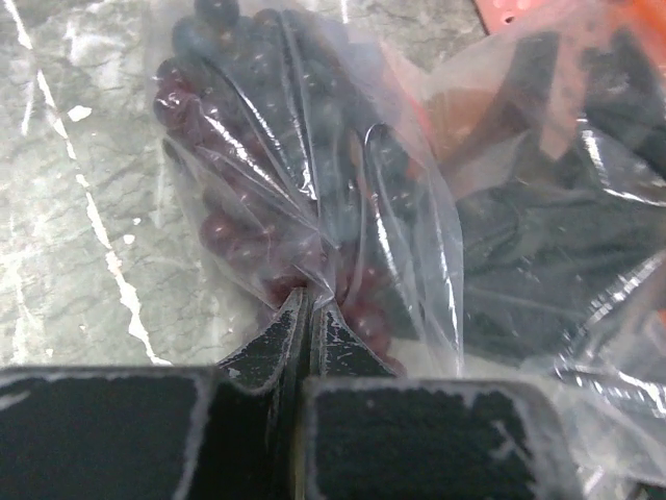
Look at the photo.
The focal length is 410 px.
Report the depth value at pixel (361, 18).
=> ~27.0 centimeters
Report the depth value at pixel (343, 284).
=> ~15.4 centimeters
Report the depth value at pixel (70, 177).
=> ~16.9 centimeters
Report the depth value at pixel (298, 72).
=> ~17.6 centimeters
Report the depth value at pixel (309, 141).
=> ~16.8 centimeters
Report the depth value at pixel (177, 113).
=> ~17.7 centimeters
